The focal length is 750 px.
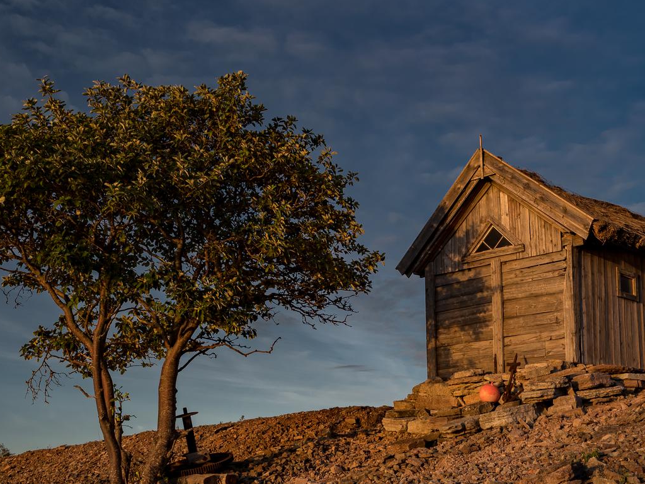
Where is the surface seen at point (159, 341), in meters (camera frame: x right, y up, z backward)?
(-3.59, -2.18, -16.46)

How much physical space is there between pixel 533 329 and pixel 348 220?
6291mm

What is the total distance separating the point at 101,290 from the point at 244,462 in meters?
5.62

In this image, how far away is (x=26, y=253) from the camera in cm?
1550

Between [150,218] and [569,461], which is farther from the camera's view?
[150,218]

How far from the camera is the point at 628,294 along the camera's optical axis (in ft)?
66.9

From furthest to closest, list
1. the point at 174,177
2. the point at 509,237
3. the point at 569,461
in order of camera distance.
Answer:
the point at 509,237, the point at 174,177, the point at 569,461

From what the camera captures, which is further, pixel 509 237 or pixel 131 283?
pixel 509 237

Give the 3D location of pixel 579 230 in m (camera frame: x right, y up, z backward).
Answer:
(6.49, 0.28, -18.81)

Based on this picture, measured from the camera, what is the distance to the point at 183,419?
17.3 m

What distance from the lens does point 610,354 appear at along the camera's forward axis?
19.5m

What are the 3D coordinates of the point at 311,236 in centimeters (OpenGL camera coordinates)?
(-24, 13, -1609)

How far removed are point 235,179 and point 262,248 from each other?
192 centimetres

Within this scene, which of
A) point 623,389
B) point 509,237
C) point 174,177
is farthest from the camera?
point 509,237

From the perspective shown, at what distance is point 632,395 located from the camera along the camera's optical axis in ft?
57.3

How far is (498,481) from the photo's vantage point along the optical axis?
40.6ft

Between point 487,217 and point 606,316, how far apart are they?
4.21m

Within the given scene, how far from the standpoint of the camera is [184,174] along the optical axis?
14631mm

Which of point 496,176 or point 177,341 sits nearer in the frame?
point 177,341

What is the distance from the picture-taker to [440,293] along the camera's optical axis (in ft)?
71.8

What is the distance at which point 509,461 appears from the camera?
13793mm

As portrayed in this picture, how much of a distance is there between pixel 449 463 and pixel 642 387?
6.63 meters

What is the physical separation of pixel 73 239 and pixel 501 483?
362 inches
